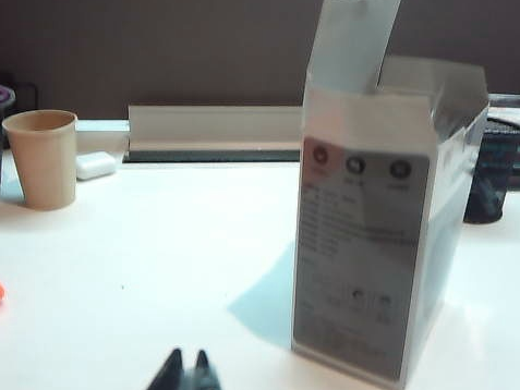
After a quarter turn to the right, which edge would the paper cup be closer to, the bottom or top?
top
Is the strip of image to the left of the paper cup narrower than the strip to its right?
yes
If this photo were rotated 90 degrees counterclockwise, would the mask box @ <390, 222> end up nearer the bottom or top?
top
